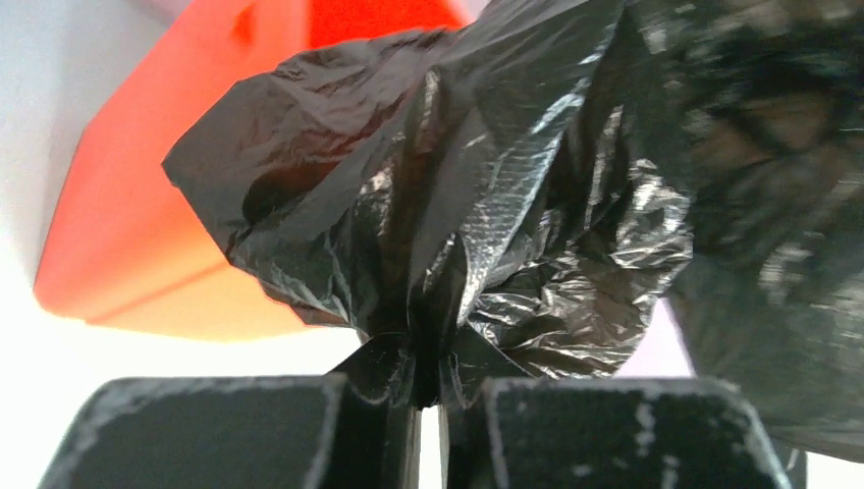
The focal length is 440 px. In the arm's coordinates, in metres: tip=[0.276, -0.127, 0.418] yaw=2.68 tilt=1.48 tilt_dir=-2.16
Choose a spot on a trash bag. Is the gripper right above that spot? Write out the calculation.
Trash bag: at (445, 178)
Where the gripper would land: (4, 417)
Gap right in the image ~ -0.044 m, ignoring height (the point only appears right of the landing spot because of the viewpoint)
Gap up in the image ~ 0.007 m
Image right, in the arm's axes = (cos(yaw), sin(yaw)) = (cos(2.68), sin(2.68)) = (-0.895, 0.445)
Image up, in the arm's axes = (-sin(yaw), cos(yaw)) = (-0.445, -0.895)
Move = gap right * image right + gap up * image up = -0.044 * (-0.895, 0.445) + 0.007 * (-0.445, -0.895) = (0.036, -0.026) m
New position = tip + move = (0.276, -0.127) + (0.036, -0.026) = (0.312, -0.153) m
Length of the move = sqrt(0.036**2 + (-0.026)**2) = 0.044 m
Lined up (within 0.02 m)? 0.044 >= 0.02, so no
